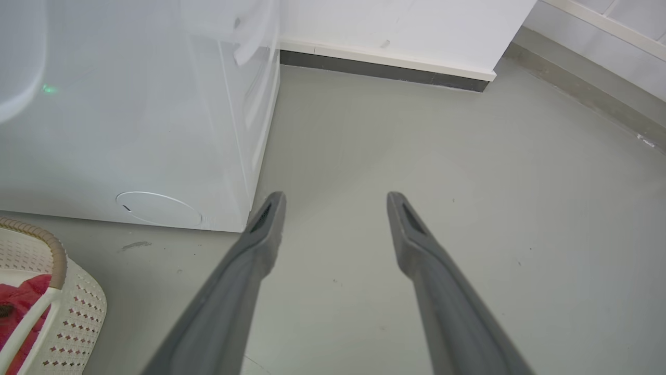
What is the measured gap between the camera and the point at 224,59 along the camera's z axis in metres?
0.255

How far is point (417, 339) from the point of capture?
15.79 inches

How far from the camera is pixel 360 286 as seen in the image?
17.35 inches

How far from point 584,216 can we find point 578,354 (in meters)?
0.348

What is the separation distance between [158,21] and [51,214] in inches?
17.09

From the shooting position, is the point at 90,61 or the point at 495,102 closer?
the point at 90,61

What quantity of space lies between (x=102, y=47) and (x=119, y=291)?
36.7 cm

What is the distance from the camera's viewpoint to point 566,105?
924 mm

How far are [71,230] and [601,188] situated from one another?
1.215 meters

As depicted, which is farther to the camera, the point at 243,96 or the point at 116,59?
the point at 243,96

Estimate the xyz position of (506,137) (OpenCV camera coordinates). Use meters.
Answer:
(0.509, -0.134, 0.751)

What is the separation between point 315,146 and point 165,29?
18.04 inches

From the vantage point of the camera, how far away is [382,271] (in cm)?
46.1

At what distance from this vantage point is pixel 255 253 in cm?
8.0

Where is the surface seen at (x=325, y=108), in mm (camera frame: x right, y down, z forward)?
(-19, -210, 717)

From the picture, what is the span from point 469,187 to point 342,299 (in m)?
0.408

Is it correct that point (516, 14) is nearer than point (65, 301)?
No

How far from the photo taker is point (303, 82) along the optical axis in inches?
30.60

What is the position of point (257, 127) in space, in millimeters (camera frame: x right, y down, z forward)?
(-138, -102, 473)

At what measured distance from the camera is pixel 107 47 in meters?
0.180

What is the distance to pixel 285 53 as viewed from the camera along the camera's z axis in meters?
0.793

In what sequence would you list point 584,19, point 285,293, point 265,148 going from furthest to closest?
point 584,19 > point 265,148 > point 285,293

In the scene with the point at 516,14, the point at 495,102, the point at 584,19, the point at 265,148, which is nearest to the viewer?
the point at 265,148
